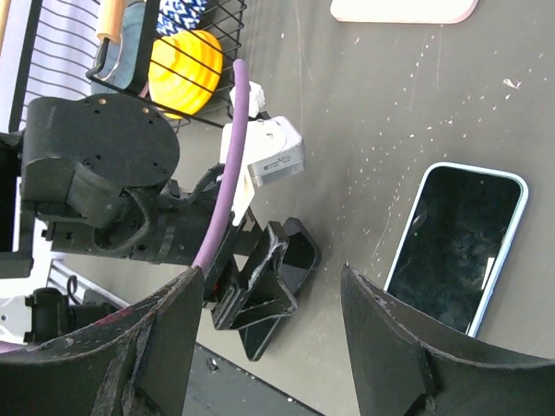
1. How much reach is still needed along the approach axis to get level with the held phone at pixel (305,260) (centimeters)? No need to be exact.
~12 cm.
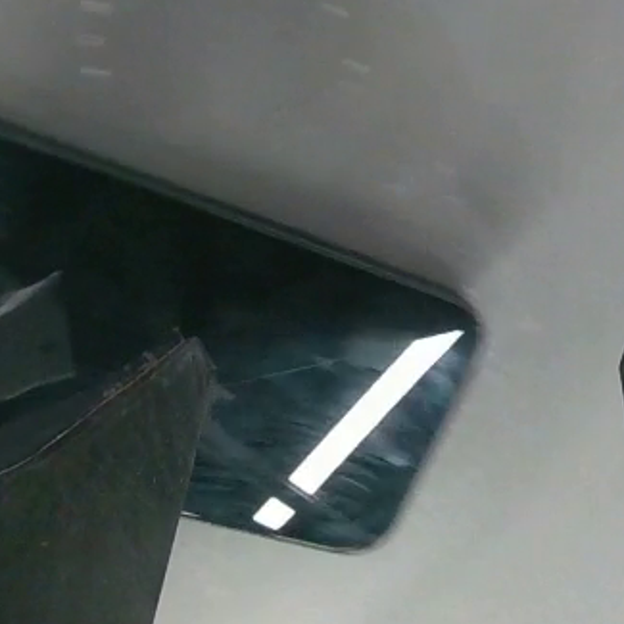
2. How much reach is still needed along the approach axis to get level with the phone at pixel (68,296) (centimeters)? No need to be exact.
~1 cm.
